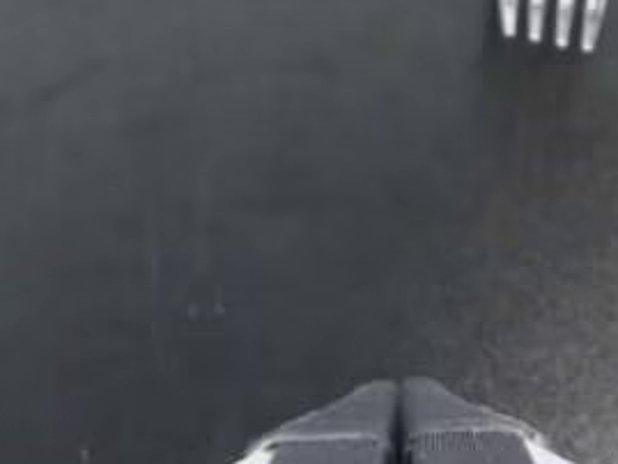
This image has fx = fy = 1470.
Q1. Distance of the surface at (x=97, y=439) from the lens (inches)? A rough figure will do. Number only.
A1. 11

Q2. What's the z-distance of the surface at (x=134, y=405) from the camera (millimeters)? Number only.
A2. 285

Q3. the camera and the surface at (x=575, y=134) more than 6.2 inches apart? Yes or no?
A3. yes

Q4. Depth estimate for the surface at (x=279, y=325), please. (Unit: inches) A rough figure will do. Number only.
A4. 11

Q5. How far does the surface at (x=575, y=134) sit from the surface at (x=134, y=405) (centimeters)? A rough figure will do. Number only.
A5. 11

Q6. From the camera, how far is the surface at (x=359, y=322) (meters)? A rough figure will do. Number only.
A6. 0.29

